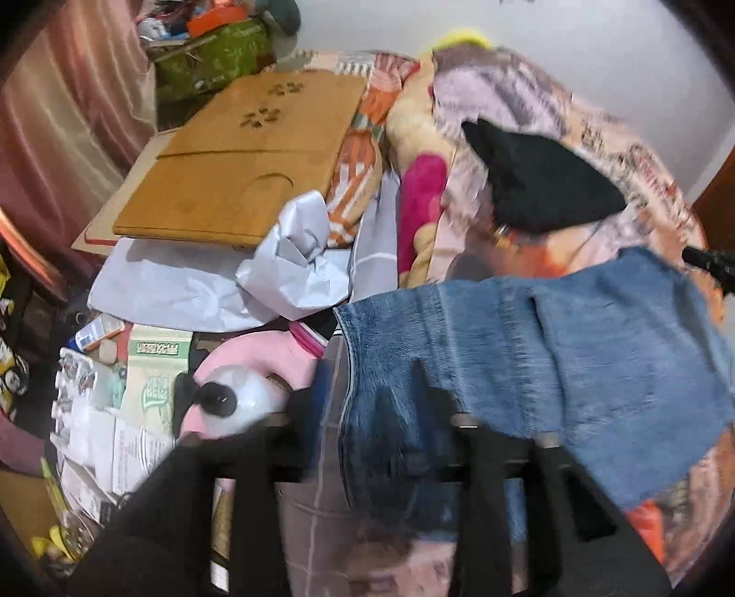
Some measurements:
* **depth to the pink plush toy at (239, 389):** 7.7 inches
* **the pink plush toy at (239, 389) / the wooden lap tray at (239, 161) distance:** 12.5 inches
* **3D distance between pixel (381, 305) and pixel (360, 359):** 1.6 inches
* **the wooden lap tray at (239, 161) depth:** 13.5 inches
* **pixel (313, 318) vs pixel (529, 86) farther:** pixel (529, 86)
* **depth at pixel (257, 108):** 16.4 inches
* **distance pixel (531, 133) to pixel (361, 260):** 16.8 inches
